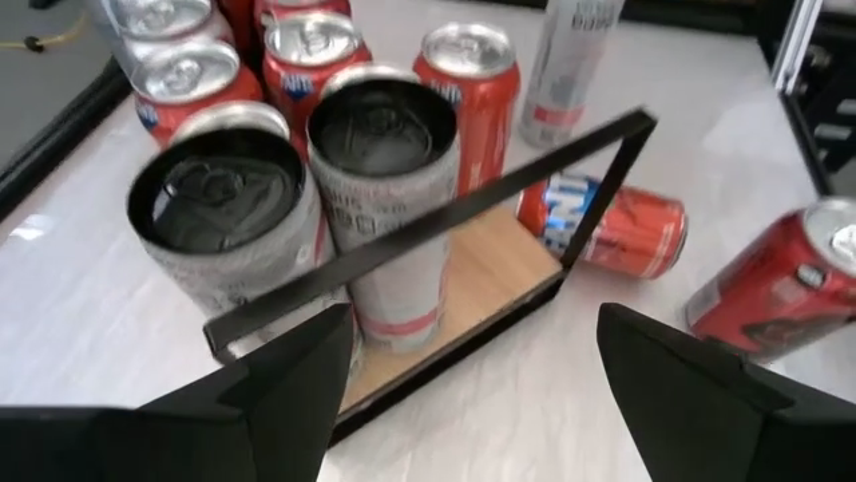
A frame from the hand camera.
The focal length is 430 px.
Prompt: If this picture were projected onto a screen, which side would the red cola can @ (189, 78) be on for the audience in front: right or left?
Response: left

Prompt: If the arm drove the camera straight at either of the red Coca-Cola can @ (777, 300) or the white can @ (224, 201) at the same speed, which would leave less time to stop before impact?
Response: the white can

Prompt: Shifting my gaze from the white can @ (224, 201) to the red Coca-Cola can @ (777, 300) in this shot, do my eyes move right or left?
Response: right

Prompt: If the picture were mirrored top-to-bottom, would the white can @ (224, 201) then sit nearer the top edge than the red Coca-Cola can @ (777, 300)?
Response: no

Prompt: If you ran np.fliplr on the photo, which side would the red cola can @ (189, 78) appear on, right or left?
Response: right

Prompt: If the white can @ (224, 201) is ranked as more distant from the camera than the red Coca-Cola can @ (777, 300), is that ranking wrong or correct?
Response: wrong

